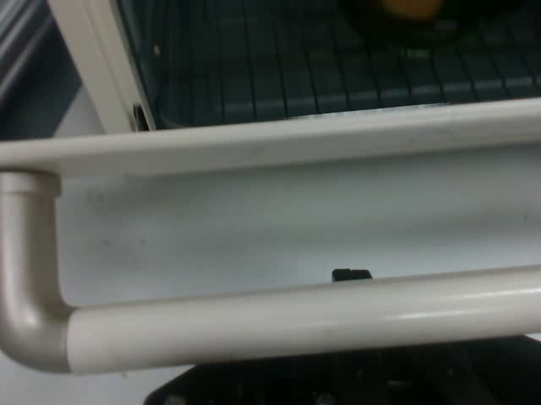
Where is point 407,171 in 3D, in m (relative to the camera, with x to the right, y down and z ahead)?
(0.107, -0.024, 0.403)

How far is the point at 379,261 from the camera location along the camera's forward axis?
0.362 meters

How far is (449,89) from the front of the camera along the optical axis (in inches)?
15.98

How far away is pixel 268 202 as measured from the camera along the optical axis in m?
0.393

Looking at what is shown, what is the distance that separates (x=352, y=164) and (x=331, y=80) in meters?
0.070

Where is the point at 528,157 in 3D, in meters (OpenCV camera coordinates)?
(0.204, -0.035, 0.408)

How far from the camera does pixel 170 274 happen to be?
1.187ft

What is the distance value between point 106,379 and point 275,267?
13.0 cm

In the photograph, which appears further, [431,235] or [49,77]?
[49,77]

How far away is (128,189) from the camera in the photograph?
405mm

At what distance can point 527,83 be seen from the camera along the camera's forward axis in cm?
41.1

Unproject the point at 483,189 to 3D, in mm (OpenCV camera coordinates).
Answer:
(162, -10, 392)

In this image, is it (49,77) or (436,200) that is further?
(49,77)

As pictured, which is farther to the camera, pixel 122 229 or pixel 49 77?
pixel 49 77

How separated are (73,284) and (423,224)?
0.831ft

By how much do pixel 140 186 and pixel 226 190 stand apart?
0.068 meters

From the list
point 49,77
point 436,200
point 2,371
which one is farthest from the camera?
point 49,77

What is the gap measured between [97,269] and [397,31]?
27.6cm

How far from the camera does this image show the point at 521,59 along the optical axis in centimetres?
42.6

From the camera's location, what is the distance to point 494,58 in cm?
42.6

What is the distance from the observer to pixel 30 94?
466mm

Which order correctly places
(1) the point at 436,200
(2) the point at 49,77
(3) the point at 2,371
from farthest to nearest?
(2) the point at 49,77 → (1) the point at 436,200 → (3) the point at 2,371

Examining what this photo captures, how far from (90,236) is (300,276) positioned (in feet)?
0.522
